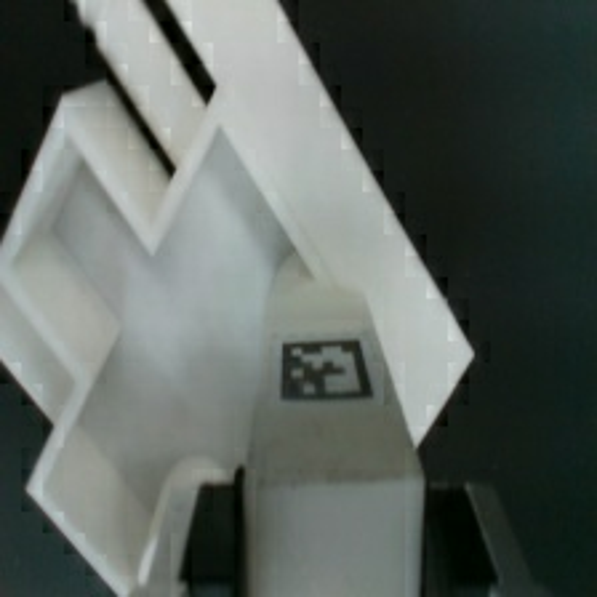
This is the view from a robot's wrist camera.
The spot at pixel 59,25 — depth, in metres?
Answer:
~0.142 m
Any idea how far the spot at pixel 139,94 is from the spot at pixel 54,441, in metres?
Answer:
~0.073 m
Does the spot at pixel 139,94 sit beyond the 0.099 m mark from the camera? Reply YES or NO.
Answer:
YES
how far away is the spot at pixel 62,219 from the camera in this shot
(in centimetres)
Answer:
~15.4 cm
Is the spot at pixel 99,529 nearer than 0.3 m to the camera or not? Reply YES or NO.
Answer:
YES
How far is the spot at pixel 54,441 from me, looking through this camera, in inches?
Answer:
~5.7 in
